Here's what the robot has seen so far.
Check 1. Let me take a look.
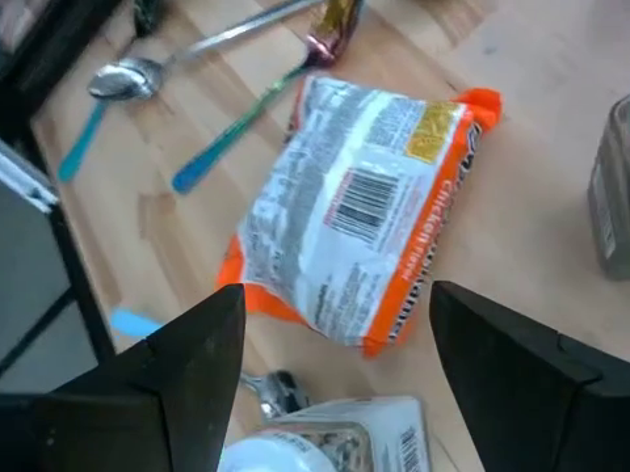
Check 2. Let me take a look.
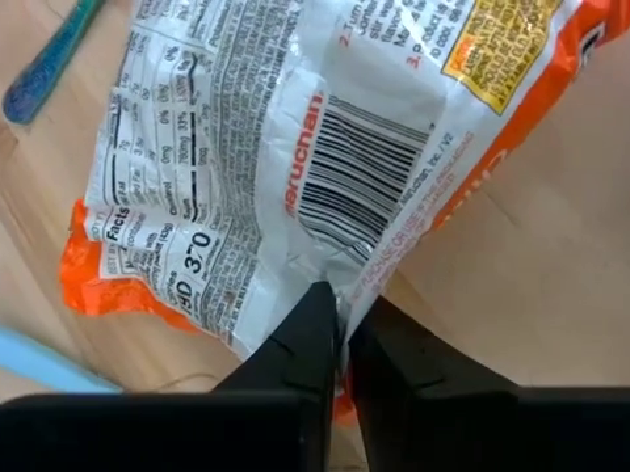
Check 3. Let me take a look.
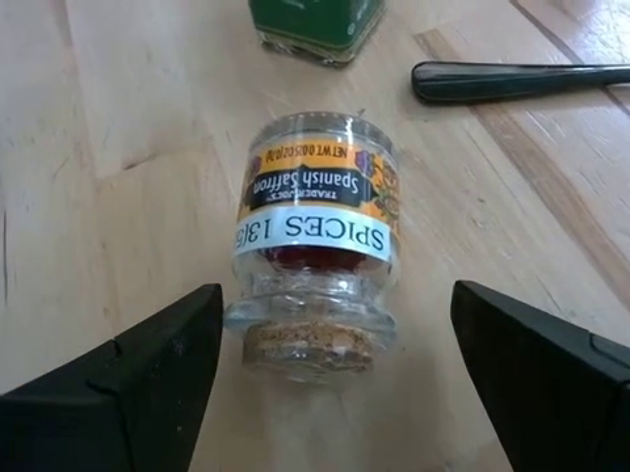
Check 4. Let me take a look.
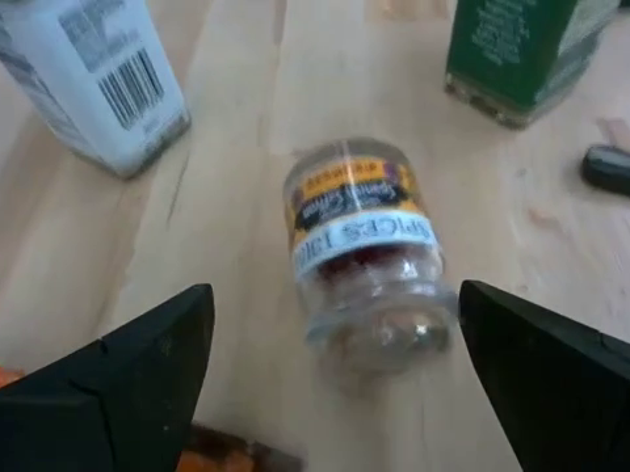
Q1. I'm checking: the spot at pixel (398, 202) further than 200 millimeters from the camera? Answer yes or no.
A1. no

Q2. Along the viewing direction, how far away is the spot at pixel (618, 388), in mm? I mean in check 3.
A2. around 63 millimeters

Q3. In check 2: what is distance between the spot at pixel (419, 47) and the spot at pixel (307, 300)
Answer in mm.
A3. around 56 millimeters

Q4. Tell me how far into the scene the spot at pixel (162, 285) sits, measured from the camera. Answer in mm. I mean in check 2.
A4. around 132 millimeters

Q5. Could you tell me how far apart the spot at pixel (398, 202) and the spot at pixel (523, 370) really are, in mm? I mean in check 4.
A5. around 48 millimeters

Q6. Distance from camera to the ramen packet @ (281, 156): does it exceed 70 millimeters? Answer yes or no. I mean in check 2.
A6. yes

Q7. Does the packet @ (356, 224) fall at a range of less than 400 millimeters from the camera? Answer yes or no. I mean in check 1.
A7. yes

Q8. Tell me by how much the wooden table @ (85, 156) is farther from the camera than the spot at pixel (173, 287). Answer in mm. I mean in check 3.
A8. around 27 millimeters

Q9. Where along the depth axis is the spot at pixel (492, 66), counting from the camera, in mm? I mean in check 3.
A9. around 152 millimeters

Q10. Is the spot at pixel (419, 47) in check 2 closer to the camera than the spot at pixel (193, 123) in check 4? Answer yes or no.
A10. yes

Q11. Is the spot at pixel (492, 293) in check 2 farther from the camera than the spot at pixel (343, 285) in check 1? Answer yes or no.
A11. no

